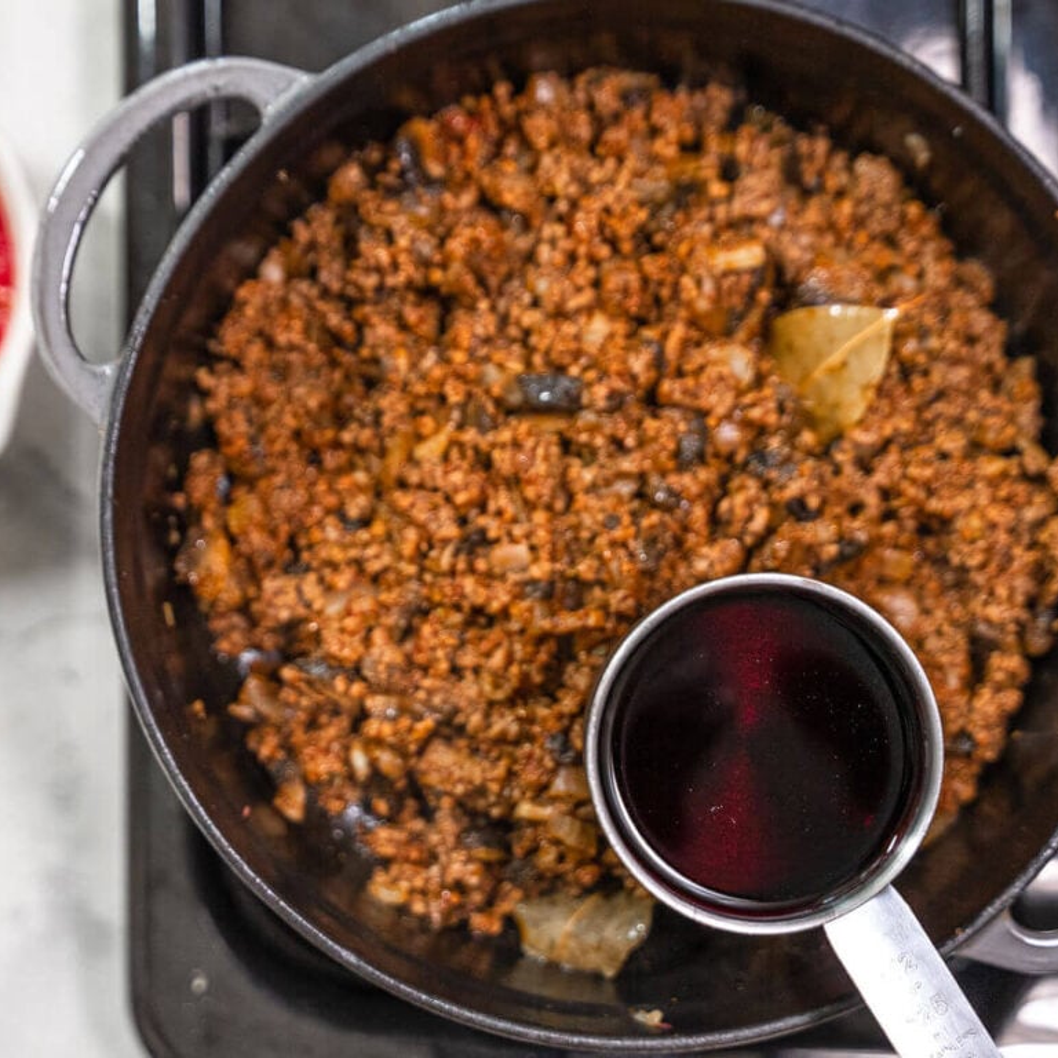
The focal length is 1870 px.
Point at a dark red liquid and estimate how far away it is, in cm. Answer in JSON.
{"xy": [762, 748], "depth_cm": 46.6}
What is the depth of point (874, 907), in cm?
44.0
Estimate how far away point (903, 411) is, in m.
0.499
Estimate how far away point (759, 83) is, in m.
0.501
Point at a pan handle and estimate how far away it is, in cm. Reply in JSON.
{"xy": [91, 188], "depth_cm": 45.1}
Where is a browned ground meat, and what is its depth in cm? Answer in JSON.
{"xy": [587, 459], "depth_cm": 49.8}
